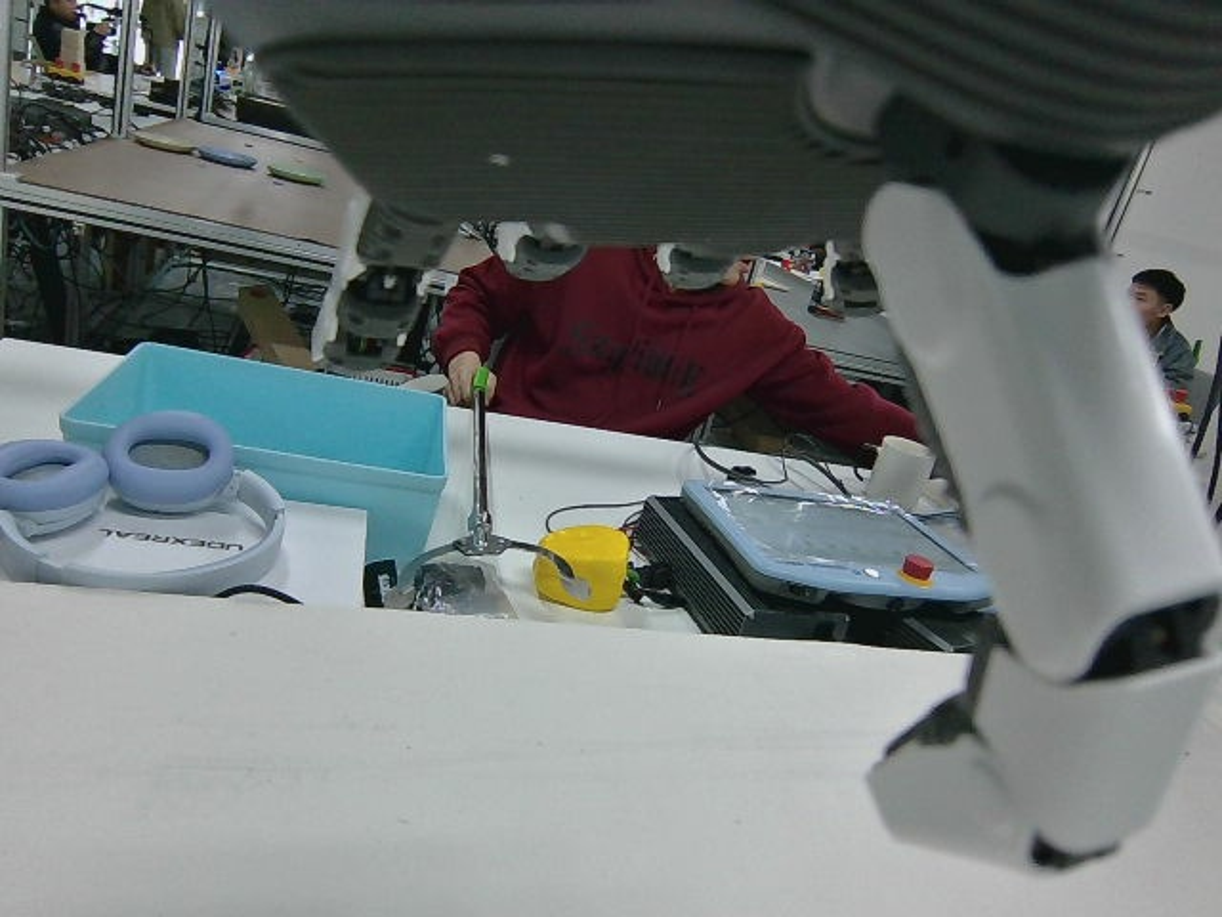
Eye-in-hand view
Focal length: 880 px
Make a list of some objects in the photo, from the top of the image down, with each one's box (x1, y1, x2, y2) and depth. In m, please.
- light blue plastic bin: [59, 344, 447, 564]; 0.947 m
- white headset: [0, 411, 284, 596]; 0.603 m
- white paper cup: [865, 436, 936, 510]; 1.343 m
- teach pendant tablet: [682, 481, 991, 609]; 0.874 m
- clear plastic bag: [409, 560, 517, 619]; 0.792 m

